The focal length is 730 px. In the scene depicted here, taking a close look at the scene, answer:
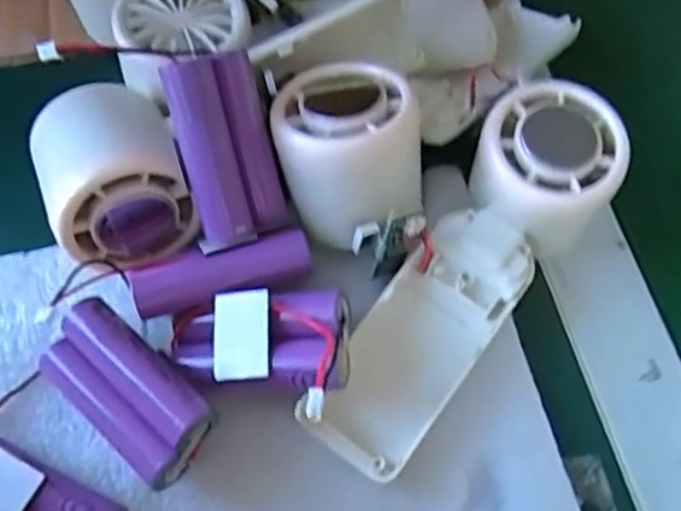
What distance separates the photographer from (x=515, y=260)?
28.1 cm

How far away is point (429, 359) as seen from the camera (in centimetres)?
27.4

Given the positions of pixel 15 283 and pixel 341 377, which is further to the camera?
pixel 15 283

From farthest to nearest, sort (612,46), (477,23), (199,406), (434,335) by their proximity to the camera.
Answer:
(612,46) → (477,23) → (434,335) → (199,406)

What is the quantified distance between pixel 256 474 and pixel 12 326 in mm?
113

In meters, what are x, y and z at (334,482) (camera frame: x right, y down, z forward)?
(-0.002, 0.083, 0.267)

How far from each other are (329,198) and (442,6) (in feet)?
0.432

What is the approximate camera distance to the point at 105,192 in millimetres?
265

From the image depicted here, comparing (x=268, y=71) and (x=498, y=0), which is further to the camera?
(x=498, y=0)

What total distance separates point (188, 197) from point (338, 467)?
0.379 feet

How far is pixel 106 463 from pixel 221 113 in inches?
5.29

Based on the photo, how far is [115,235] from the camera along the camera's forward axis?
288 millimetres

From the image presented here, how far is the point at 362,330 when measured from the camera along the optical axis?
27.6cm

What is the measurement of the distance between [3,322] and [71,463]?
0.063 metres

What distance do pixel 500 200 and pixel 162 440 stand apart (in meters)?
0.151

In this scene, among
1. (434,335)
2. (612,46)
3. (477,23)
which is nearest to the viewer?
(434,335)

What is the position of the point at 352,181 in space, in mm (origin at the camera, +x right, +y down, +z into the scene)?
(4, -27, 265)

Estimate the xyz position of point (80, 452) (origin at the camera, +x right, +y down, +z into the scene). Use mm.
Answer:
(-96, 73, 273)

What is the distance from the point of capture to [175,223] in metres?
0.290

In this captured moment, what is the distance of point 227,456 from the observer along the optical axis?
0.268 meters

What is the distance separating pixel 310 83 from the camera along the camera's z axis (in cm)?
29.1

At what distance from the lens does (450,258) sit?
286 mm

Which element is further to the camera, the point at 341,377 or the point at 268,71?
the point at 268,71
